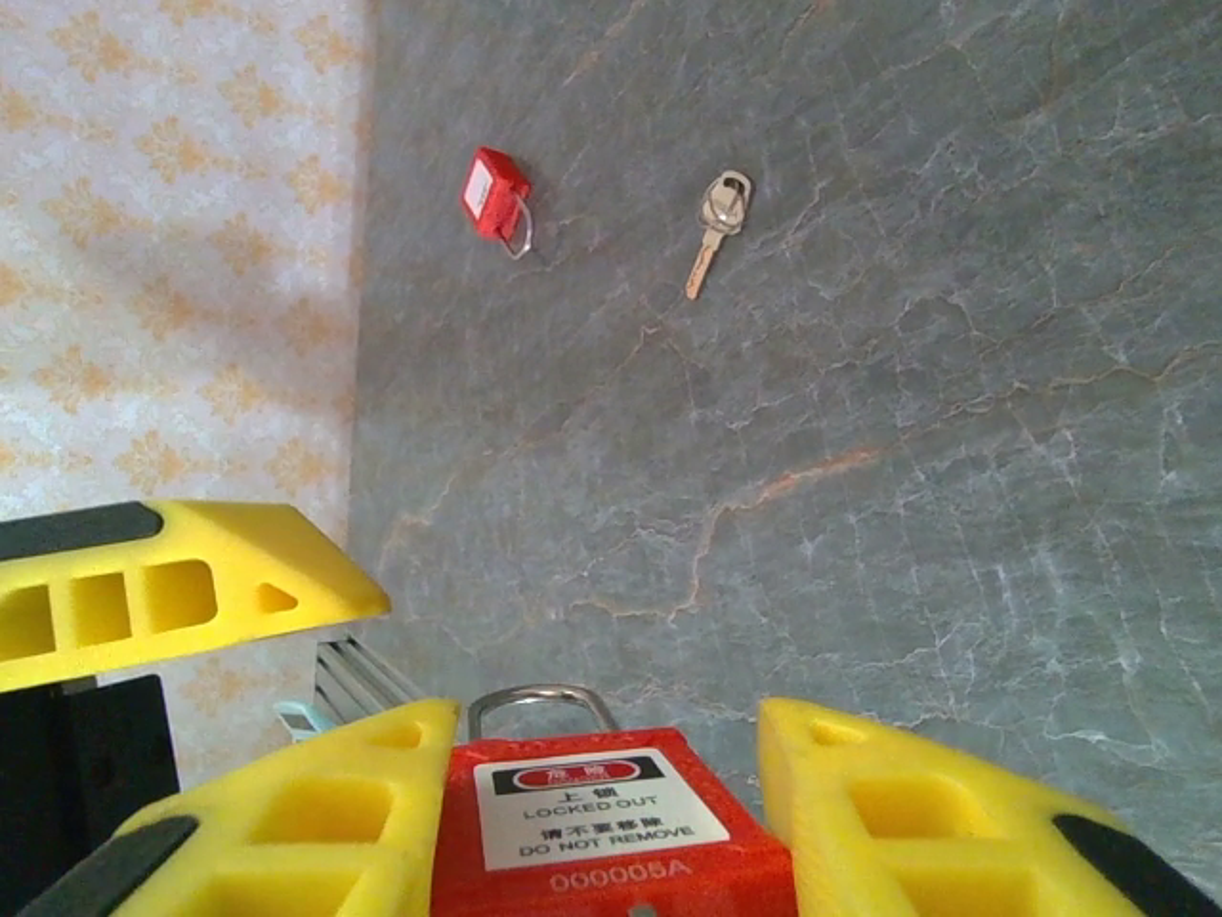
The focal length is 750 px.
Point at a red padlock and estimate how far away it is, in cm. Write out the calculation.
Location: (499, 190)
Opposite edges: (497, 151), (497, 239)
Apparent size = 239 - 151 = 88 px
Physical size ~ 5.2 cm
Distance from the camera = focal length * physical size / apparent size = 750 * 5.2 / 88 = 44.3 cm
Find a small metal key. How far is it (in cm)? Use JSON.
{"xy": [722, 209], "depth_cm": 30.0}
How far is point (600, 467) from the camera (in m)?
0.37
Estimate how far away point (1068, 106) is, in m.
0.20
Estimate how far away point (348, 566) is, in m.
0.13
